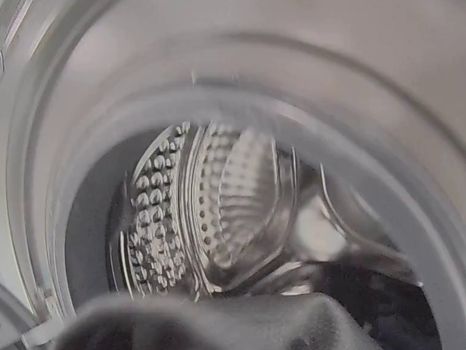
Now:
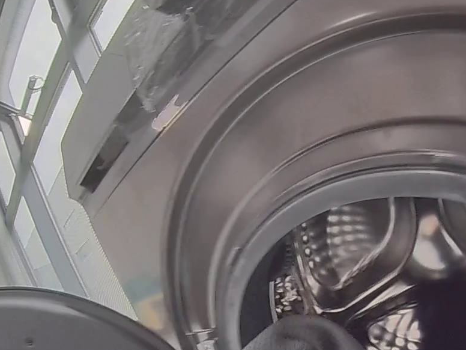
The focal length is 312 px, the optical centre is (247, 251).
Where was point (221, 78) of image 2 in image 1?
[45, 14]
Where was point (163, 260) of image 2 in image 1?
[10, 207]
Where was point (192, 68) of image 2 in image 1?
[27, 7]
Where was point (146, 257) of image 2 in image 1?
[0, 206]
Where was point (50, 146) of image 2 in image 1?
out of view
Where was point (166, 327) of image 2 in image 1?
[17, 282]
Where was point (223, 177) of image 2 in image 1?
[47, 115]
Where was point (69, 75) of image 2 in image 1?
hidden
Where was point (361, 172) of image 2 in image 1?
[141, 97]
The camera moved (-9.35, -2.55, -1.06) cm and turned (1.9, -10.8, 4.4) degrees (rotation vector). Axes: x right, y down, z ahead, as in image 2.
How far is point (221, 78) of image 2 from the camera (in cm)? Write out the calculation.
Match in image 1: (45, 14)
Lens distortion: too large to triangulate
Depth by eye: about 18.6 cm
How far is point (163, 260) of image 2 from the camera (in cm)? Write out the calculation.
Match in image 1: (10, 207)
Lens distortion: too large to triangulate
Depth by eye: about 30.0 cm
